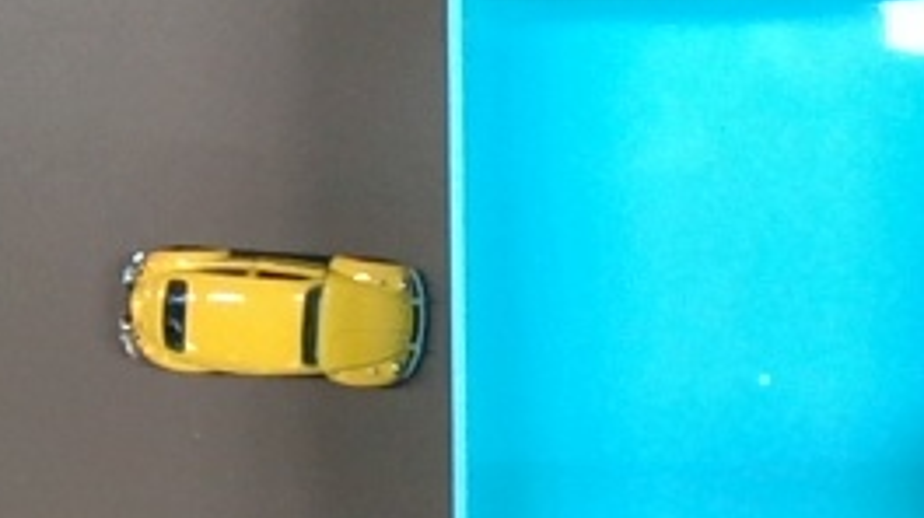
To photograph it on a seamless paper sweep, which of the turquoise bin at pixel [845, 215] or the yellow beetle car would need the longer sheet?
the turquoise bin

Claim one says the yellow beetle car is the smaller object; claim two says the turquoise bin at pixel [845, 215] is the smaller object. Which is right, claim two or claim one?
claim one

